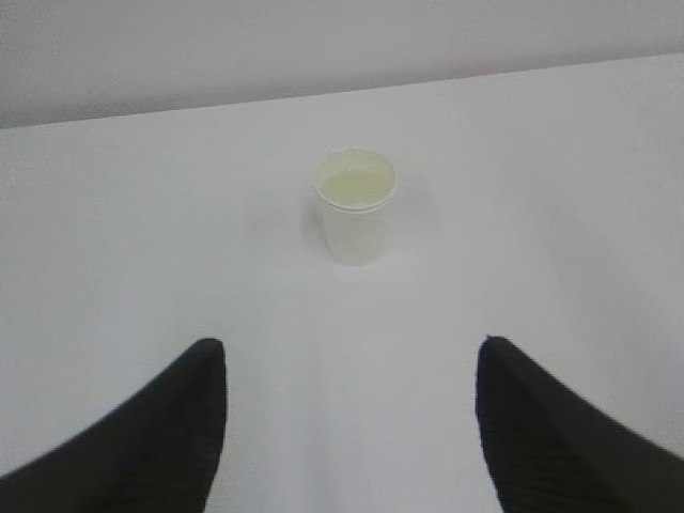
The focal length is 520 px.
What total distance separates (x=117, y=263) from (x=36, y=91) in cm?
30.1

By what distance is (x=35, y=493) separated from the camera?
64mm

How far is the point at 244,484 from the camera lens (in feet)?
1.16

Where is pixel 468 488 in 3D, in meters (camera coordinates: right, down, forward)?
(0.082, 0.163, 0.345)

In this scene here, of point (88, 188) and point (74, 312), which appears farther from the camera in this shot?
point (88, 188)

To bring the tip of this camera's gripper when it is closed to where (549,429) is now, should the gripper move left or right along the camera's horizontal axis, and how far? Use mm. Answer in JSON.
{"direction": "right", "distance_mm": 30}

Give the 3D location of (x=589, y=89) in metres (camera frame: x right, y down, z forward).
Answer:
(0.299, -0.181, 0.641)

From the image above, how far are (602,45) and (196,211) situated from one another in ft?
1.84

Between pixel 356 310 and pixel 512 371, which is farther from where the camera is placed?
pixel 356 310

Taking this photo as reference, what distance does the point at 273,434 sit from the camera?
37.3 cm

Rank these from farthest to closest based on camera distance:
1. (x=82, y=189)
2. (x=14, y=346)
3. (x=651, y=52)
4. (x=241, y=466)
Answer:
(x=651, y=52), (x=82, y=189), (x=14, y=346), (x=241, y=466)

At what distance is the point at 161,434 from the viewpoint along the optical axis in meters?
0.08

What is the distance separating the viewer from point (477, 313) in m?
0.43

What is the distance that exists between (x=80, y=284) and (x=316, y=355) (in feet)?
0.73

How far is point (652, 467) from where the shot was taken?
0.07 meters

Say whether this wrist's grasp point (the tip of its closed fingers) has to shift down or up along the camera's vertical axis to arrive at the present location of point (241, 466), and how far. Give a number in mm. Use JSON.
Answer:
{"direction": "down", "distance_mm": 123}

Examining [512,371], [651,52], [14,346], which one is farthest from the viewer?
[651,52]

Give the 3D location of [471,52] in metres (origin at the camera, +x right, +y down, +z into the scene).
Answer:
(0.165, -0.237, 0.674)

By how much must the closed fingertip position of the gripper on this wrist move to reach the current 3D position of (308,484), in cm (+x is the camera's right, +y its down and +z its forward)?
(-2.5, 13.1, 23.0)

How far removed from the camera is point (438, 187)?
534mm

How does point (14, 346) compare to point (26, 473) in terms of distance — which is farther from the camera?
point (14, 346)

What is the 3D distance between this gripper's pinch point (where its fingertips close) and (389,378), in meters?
0.29

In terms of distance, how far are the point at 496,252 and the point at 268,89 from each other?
370mm

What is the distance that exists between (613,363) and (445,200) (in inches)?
8.18

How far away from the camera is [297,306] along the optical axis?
17.49 inches

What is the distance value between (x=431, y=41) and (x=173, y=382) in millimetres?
634

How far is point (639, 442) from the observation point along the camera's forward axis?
0.08 meters
